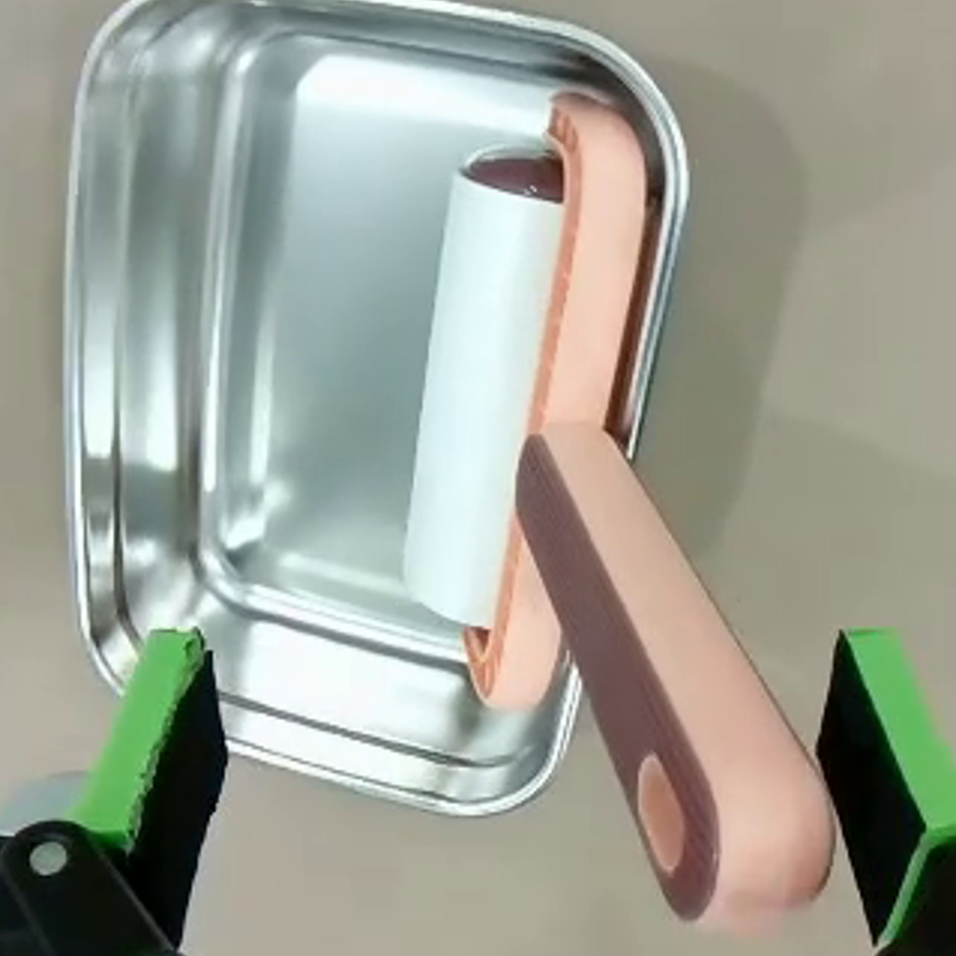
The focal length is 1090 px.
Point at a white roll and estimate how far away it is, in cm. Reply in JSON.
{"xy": [504, 199], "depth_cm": 21.2}
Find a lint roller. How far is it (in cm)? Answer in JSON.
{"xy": [717, 780], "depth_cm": 11.7}
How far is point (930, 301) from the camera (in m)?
0.248
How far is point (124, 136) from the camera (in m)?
0.223
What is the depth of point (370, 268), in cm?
27.0
